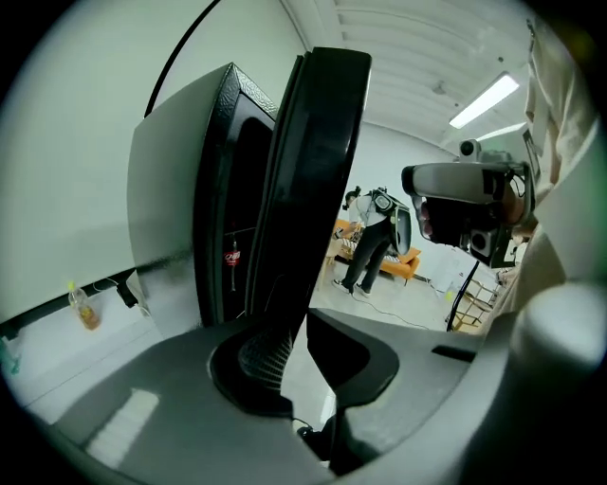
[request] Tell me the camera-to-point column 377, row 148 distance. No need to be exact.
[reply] Approximately 2.3 meters
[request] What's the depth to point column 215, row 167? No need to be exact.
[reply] Approximately 0.1 meters
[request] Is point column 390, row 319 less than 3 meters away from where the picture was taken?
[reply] Yes
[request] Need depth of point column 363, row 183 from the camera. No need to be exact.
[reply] Approximately 2.6 meters
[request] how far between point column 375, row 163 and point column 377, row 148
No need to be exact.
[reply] Approximately 0.3 meters
